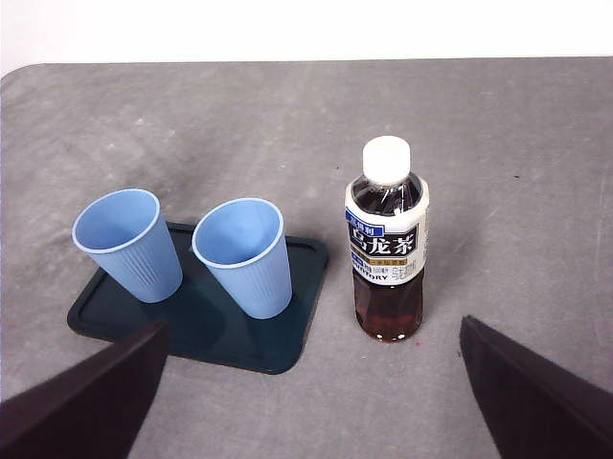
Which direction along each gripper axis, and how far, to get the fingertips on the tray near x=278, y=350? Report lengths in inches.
left: 1.4 in, then down: 7.3 in, then forward: 9.3 in
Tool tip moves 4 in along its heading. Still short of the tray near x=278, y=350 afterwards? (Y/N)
Y
